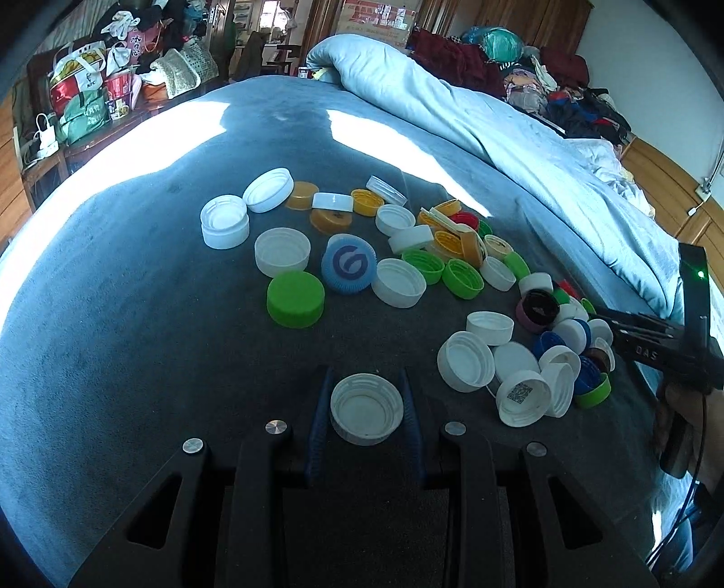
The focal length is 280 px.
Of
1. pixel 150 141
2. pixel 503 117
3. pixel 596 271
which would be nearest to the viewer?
pixel 150 141

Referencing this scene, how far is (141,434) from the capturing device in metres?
0.076

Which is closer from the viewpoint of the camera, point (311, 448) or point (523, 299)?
point (311, 448)

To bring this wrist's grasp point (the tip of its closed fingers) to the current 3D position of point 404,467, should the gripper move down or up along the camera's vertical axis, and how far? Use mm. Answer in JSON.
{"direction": "down", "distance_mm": 32}

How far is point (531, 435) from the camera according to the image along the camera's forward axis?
11.7 centimetres

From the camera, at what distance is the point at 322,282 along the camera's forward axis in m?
0.153

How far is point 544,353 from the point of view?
0.488ft

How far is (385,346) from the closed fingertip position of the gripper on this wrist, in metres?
0.019

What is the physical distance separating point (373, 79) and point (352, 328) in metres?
0.771

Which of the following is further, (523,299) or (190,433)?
(523,299)

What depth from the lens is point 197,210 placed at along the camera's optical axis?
0.169 meters

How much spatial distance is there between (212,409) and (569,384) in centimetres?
18.7

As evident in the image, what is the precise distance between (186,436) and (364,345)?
92mm

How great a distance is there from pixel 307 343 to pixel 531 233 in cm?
33.8

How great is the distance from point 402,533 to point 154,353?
131 mm

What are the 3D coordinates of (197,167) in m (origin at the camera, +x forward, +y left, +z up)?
(0.209, 0.160, 0.133)

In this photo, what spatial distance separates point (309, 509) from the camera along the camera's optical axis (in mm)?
81

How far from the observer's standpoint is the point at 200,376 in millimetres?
102

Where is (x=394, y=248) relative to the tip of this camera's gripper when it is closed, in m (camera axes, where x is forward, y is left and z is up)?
(0.056, -0.022, 0.073)

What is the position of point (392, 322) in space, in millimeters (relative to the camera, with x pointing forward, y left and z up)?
(148, -16, -9)

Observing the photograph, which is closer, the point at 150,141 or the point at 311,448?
the point at 311,448

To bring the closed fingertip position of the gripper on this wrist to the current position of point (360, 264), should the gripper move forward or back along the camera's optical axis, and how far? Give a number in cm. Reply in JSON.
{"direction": "forward", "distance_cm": 2.1}

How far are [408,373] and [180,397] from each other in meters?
0.097

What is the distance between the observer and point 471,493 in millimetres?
53

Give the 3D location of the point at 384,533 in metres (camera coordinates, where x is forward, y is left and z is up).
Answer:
(0.079, -0.008, -0.087)

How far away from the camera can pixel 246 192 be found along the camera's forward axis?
0.581 feet

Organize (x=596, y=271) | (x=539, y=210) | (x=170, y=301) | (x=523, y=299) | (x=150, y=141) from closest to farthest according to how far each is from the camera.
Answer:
1. (x=170, y=301)
2. (x=523, y=299)
3. (x=150, y=141)
4. (x=596, y=271)
5. (x=539, y=210)
